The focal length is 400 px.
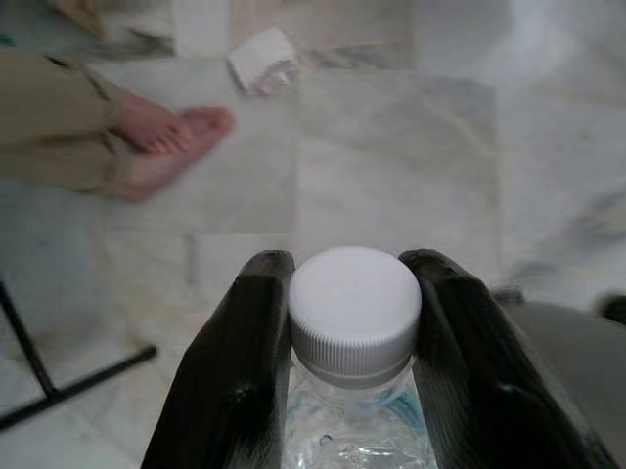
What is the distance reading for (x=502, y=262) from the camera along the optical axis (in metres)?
0.639

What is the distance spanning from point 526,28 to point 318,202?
44.6cm

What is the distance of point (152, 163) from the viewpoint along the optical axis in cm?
70.1

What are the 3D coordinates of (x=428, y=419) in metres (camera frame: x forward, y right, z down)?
(0.080, 0.023, 0.038)

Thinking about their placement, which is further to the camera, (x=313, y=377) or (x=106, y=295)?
(x=106, y=295)

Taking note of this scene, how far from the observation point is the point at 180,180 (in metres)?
0.755

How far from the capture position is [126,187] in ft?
2.288

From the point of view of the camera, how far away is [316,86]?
698 mm

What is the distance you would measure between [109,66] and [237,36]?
30.4 centimetres

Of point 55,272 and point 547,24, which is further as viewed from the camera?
point 55,272

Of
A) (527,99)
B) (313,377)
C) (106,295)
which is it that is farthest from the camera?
(106,295)

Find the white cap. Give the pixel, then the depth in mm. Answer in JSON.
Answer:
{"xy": [353, 302], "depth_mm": 78}

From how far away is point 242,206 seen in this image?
2.348ft

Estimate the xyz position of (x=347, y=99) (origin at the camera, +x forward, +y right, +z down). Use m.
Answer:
(0.689, 0.055, -0.227)

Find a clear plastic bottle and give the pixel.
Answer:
(357, 431)

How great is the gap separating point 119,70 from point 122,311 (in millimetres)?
495

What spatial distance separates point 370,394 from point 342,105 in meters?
0.659

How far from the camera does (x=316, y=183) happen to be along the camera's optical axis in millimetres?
691

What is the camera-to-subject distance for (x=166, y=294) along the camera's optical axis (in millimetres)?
769
